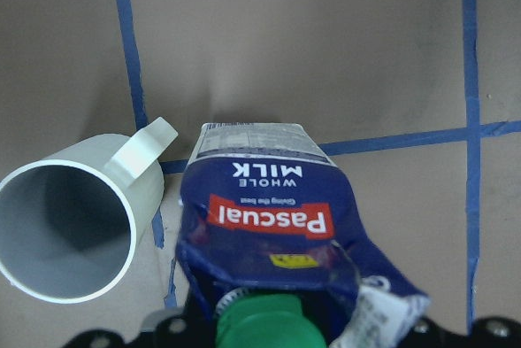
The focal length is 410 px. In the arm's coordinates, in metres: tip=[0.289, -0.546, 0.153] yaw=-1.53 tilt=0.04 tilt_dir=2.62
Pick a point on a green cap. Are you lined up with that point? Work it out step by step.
Green cap: at (265, 318)
Going straight down, the gripper lands at: (260, 186)
Gap right in the image ≈ -0.003 m
Gap up in the image ≈ 0.014 m, after correcting for the viewing angle (in raw pixels, the point is below the landing spot)
Image right, in the arm's axes = (cos(yaw), sin(yaw)) = (cos(-1.53), sin(-1.53)) = (0.041, -0.999)
Image up, in the arm's axes = (-sin(yaw), cos(yaw)) = (0.999, 0.041)
Move = gap right * image right + gap up * image up = -0.003 * (0.041, -0.999) + 0.014 * (0.999, 0.041) = (0.014, 0.004) m
Target = tip + move = (0.289, -0.546) + (0.014, 0.004) = (0.303, -0.542) m
Distance to move = sqrt(0.014^2 + 0.004^2) = 0.015 m
Lined up (within 0.02 m)? 0.015 < 0.02, so yes
